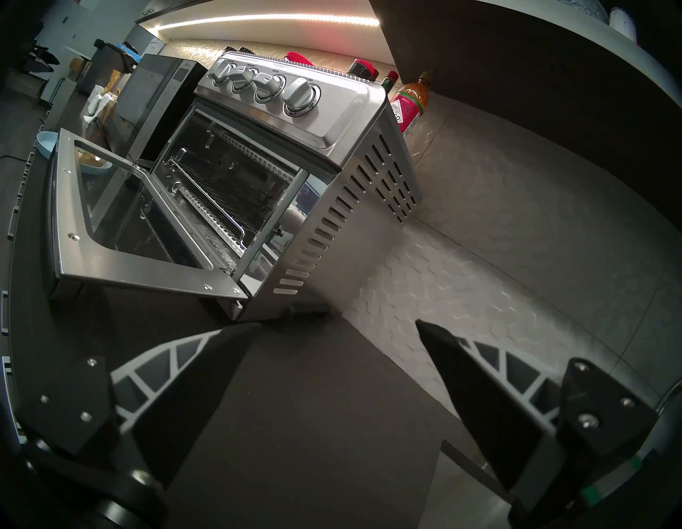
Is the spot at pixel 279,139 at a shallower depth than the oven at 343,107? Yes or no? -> no
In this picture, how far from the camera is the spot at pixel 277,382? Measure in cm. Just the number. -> 29.8
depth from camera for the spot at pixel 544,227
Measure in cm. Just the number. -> 48.3
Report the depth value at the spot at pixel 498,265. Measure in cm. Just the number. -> 51.7
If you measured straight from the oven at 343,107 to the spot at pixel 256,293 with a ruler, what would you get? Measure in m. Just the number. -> 0.235
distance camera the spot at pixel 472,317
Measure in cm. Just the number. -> 52.5
